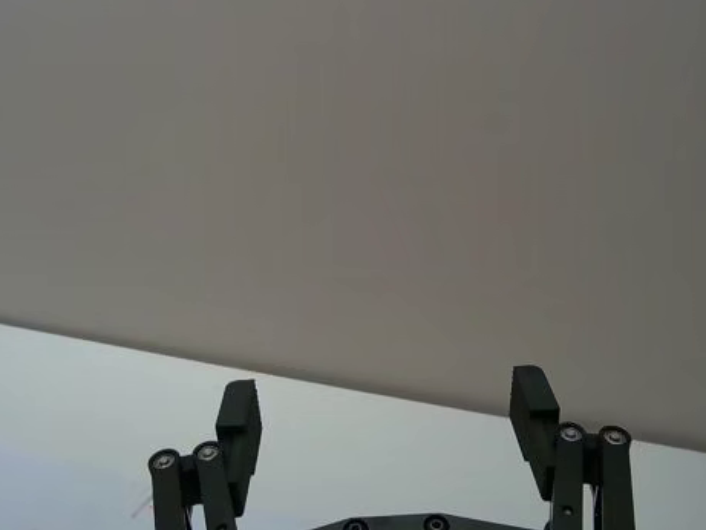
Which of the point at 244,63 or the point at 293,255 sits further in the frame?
the point at 293,255

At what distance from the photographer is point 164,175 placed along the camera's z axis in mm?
431

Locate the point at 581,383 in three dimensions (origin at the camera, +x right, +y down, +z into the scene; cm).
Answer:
(16.3, 8.5, 42.7)

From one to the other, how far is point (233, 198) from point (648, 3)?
11.15 inches

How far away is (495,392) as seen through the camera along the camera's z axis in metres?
0.447

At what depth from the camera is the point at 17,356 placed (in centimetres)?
49.1

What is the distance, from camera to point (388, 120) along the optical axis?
0.369 metres

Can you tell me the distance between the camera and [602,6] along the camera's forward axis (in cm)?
31.2

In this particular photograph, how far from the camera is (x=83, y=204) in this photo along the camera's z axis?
18.26 inches

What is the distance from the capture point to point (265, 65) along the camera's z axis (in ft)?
1.231

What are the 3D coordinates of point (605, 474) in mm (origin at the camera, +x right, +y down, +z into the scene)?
(56, 46, 133)

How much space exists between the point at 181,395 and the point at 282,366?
79 millimetres

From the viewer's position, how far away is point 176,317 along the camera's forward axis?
488 millimetres

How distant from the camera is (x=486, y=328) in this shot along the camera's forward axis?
424mm

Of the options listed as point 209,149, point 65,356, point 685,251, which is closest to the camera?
point 685,251

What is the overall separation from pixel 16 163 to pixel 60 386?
174 mm

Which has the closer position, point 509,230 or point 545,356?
point 509,230

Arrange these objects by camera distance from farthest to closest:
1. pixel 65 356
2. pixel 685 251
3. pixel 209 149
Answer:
pixel 65 356 > pixel 209 149 > pixel 685 251

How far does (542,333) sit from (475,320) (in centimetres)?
4.7

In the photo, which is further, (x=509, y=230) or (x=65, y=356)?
(x=65, y=356)

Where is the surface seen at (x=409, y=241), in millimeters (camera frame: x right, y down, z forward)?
(38, -16, 402)

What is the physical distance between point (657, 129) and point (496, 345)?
180 mm

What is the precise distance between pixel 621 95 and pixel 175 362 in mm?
377
